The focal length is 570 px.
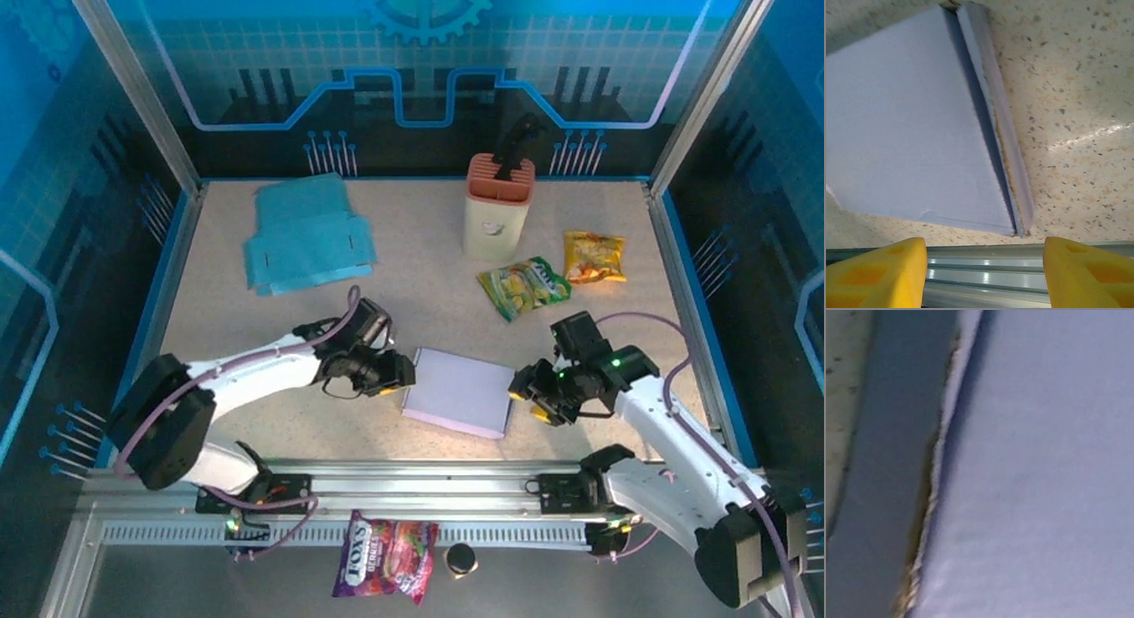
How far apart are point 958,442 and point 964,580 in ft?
0.10

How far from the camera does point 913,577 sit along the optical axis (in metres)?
0.11

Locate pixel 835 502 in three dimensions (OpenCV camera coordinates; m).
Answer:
(-0.033, 0.009, 0.130)

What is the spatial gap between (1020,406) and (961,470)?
0.056 feet

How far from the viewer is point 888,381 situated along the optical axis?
115 mm

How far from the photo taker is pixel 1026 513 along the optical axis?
4.81 inches

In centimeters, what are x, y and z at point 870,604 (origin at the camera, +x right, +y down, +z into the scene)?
(-2.3, 2.9, 11.7)

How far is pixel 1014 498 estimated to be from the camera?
118 mm

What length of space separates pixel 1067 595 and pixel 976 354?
0.07 metres

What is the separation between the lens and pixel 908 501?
0.11 metres

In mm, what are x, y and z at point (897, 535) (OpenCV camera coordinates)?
(-16, 14, 110)

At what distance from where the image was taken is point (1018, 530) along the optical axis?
0.403 feet

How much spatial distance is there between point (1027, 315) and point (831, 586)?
0.07 meters

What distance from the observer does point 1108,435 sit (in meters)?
0.13

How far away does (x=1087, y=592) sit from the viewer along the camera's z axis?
149mm

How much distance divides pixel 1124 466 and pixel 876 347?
0.06m

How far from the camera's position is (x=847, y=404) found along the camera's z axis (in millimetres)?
123
